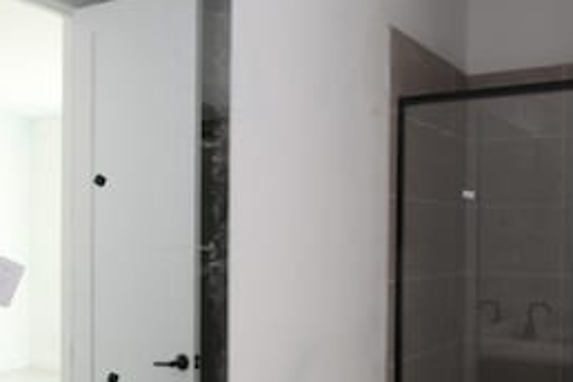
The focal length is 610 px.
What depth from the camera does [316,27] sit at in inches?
73.1

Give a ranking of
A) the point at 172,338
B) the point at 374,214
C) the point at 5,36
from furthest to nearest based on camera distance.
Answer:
the point at 374,214, the point at 172,338, the point at 5,36

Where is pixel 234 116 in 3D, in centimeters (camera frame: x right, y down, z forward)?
(-11, -18, 155)

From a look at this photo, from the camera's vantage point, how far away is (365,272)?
2.07 metres

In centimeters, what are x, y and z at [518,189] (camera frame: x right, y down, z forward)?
(85, 0, 212)

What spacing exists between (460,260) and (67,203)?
1.53 metres

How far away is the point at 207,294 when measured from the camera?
1476mm

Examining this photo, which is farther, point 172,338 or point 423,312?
point 423,312

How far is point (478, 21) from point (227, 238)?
1894mm

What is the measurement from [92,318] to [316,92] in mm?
919

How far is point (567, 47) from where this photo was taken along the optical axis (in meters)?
2.52

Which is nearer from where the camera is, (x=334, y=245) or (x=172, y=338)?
(x=172, y=338)

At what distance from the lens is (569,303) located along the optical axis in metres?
1.92

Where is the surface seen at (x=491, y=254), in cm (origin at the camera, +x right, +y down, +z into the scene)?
(78, 24, 220)

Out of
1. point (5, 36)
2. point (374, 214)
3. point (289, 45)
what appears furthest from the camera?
point (374, 214)

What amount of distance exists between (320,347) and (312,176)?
52cm

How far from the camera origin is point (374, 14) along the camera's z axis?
7.02 ft

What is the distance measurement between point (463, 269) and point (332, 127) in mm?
836

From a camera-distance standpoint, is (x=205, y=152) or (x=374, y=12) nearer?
(x=205, y=152)

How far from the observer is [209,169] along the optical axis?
1.50 m

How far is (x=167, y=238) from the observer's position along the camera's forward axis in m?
1.42

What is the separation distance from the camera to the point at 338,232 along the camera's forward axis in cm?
194

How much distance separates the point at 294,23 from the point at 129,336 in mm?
950
